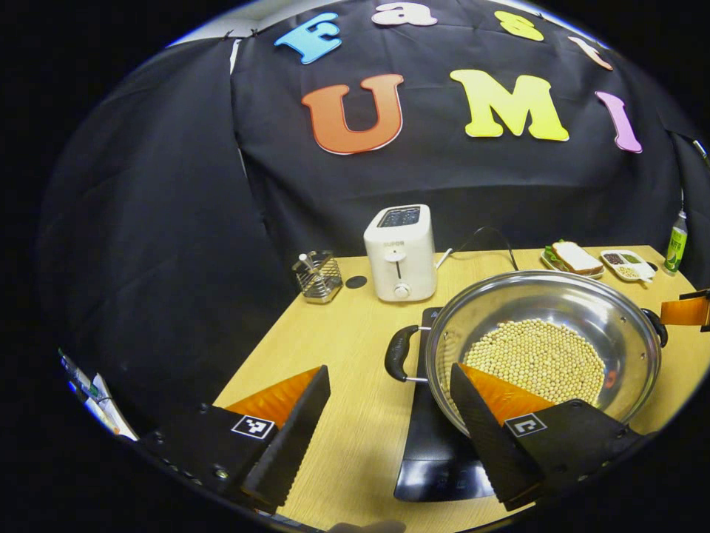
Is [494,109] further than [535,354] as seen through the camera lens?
Yes

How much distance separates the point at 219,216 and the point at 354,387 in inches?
24.10

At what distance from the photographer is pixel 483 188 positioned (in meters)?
0.562

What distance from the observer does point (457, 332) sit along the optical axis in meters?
0.265

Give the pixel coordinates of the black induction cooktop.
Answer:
[433, 460]

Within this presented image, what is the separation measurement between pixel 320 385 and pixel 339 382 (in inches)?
8.11

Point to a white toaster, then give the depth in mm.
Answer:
(400, 252), 396 mm

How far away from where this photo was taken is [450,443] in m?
0.157

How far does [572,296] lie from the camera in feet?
0.784

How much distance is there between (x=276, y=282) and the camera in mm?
773

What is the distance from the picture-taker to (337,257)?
2.532 feet

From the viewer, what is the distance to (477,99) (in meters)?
0.441

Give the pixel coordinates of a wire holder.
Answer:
(317, 276)

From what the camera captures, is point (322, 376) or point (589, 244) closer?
point (322, 376)

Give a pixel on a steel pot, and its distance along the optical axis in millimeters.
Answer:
[588,309], 212 millimeters

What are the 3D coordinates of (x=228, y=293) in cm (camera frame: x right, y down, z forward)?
(-38.0, 8.7, 62.8)

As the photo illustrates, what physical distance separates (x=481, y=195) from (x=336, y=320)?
0.536 m

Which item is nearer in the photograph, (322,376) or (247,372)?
(322,376)

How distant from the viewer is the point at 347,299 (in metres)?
0.502

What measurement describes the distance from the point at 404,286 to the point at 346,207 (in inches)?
14.80

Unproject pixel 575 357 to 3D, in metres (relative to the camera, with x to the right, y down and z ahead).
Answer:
(0.273, 0.134, 0.180)
